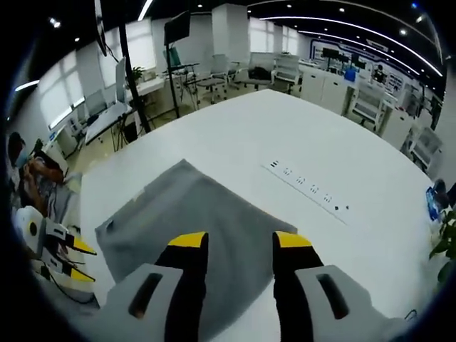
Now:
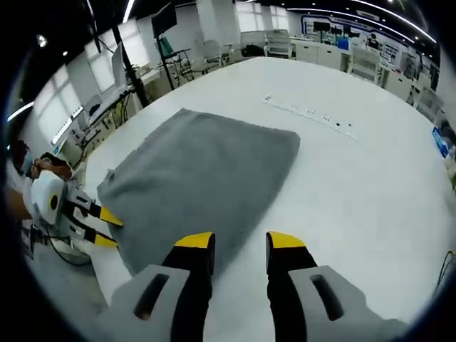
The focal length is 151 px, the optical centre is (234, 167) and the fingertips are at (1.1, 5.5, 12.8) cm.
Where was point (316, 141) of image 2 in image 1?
[313, 229]
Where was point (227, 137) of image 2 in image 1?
[227, 217]
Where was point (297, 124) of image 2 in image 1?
[298, 206]
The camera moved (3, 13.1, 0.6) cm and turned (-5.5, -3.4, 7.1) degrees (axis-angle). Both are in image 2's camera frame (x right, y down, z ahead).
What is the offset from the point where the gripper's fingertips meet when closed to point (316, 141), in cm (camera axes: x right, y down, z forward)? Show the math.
Same point in image 1: (313, 229)
Lens distortion: too large to triangulate
Estimated depth ≈ 24.6 cm
Right of the camera ≈ 15.1 cm
Down from the camera ≈ -4.8 cm
Offset = (right, down, depth) − fingertips = (15.1, -4.8, 24.6) − (1.1, 5.5, 12.8) = (14.0, -10.3, 11.8) cm
Between the fingers? no
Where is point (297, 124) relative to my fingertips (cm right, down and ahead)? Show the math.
Same point in image 1: (298, 206)
Lens distortion: too large to triangulate
Estimated depth ≈ 28.5 cm
Right of the camera ≈ 13.0 cm
Down from the camera ≈ -8.9 cm
Offset = (right, down, depth) − fingertips = (13.0, -8.9, 28.5) − (1.1, 5.5, 12.8) = (11.9, -14.4, 15.7) cm
Between the fingers? no
